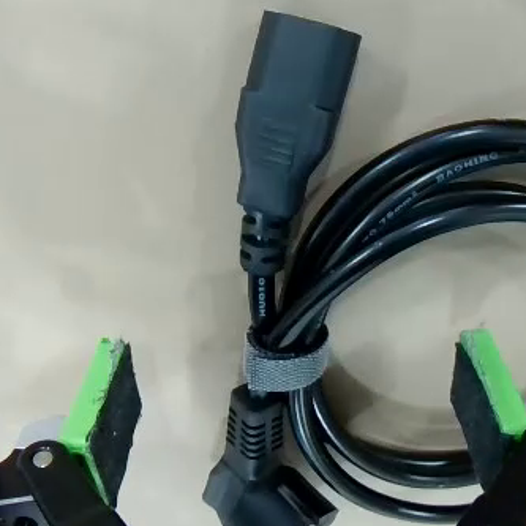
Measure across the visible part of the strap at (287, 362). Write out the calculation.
Actual size ≈ 2.2 cm
Opposite edges: (244, 362), (327, 362)
Size in pixels = 327 − 244 = 83 px
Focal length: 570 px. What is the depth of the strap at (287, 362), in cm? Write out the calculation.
Distance from the camera = focal length × actual size ÷ size in pixels = 570 × 2.2 ÷ 83 = 15.1 cm
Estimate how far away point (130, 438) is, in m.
0.13
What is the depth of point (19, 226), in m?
0.15
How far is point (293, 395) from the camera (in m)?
0.15
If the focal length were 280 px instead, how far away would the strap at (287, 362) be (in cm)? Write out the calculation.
Distance from the camera = focal length × actual size ÷ size in pixels = 280 × 2.2 ÷ 83 = 7.4 cm
